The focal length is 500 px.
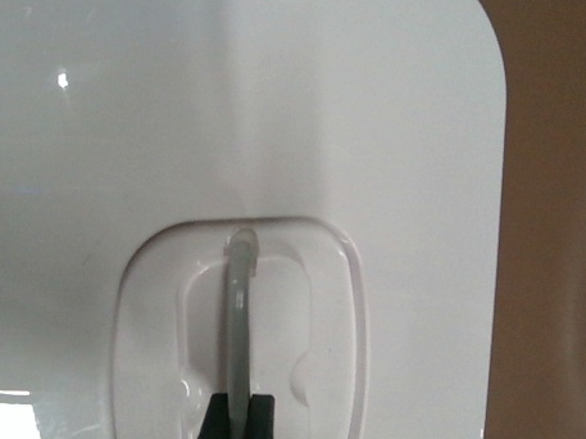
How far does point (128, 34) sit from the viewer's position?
0.168m

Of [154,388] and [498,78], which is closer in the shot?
[154,388]

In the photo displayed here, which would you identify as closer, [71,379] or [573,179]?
[71,379]

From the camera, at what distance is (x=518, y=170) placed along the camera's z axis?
0.500 meters

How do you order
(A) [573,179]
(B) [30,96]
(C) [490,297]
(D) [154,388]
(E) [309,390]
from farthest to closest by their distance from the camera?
(A) [573,179], (C) [490,297], (E) [309,390], (D) [154,388], (B) [30,96]

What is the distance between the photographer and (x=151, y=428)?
0.601ft

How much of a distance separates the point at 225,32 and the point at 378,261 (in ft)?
0.357

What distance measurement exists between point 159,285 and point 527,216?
0.434 metres

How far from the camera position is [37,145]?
16.5 cm

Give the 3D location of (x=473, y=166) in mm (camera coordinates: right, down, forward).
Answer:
(77, -22, 217)

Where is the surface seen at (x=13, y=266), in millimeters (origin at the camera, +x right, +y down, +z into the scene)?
(-97, 16, 167)

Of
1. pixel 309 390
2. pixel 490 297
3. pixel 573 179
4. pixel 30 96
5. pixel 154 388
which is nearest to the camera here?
pixel 30 96

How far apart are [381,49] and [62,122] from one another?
12.1 centimetres

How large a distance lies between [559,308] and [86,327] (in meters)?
0.503

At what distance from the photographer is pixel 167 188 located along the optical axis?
180 mm

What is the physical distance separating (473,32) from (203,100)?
0.367 ft

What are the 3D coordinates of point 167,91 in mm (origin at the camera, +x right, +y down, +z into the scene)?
(-44, -44, 175)

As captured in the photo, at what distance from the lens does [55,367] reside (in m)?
0.174

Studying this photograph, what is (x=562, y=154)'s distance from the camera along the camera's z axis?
50.5 centimetres

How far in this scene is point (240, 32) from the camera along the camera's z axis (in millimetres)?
181

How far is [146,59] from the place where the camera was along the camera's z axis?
17.1cm

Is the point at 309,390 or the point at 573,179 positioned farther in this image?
the point at 573,179

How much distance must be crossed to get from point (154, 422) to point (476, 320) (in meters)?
0.148
